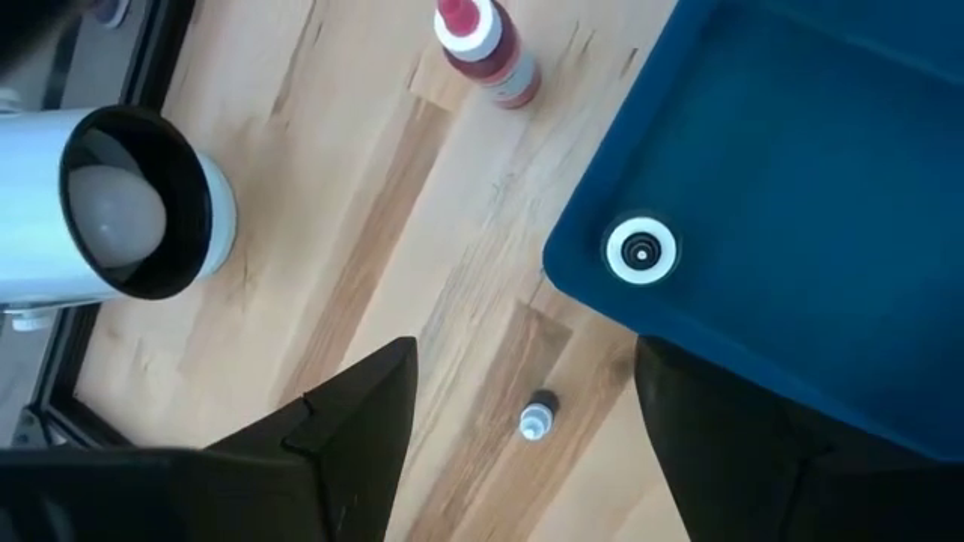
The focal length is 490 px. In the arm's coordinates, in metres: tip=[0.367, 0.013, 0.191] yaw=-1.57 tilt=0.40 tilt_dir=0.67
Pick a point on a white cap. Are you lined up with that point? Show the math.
White cap: pixel (473, 45)
Spot straight below the gripper: (577, 305)
Offset right in the picture ≈ -0.042 m
Offset up in the picture ≈ 0.115 m
Picture right, in the arm's axes = (cos(yaw), sin(yaw)) = (cos(-1.57), sin(-1.57)) = (0.001, -1.000)
Picture up, in the arm's axes = (-sin(yaw), cos(yaw)) = (1.000, 0.001)
Move = offset right × picture right + offset up × picture up = -0.042 × (0.001, -1.000) + 0.115 × (1.000, 0.001) = (0.115, 0.042) m
New position = tip + move = (0.367, 0.013) + (0.115, 0.042) = (0.482, 0.055) m
Length of the move = √(0.115² + 0.042²) = 0.122 m
Lined up (within 0.02 m)? 0.122 ≥ 0.02, so no
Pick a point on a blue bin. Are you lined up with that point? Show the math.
Blue bin: pixel (780, 145)
Spot straight below the gripper: (577, 305)
Offset right in the picture ≈ 0.104 m
Offset up in the picture ≈ 0.083 m
Picture right, in the arm's axes = (cos(yaw), sin(yaw)) = (cos(-1.57), sin(-1.57)) = (0.001, -1.000)
Picture up, in the arm's axes = (-sin(yaw), cos(yaw)) = (1.000, 0.001)
Move = offset right × picture right + offset up × picture up = 0.104 × (0.001, -1.000) + 0.083 × (1.000, 0.001) = (0.083, -0.104) m
New position = tip + move = (0.367, 0.013) + (0.083, -0.104) = (0.450, -0.091) m
Length of the move = √(0.083² + (-0.104)²) = 0.133 m
Lined up (within 0.02 m)? 0.133 ≥ 0.02, so no
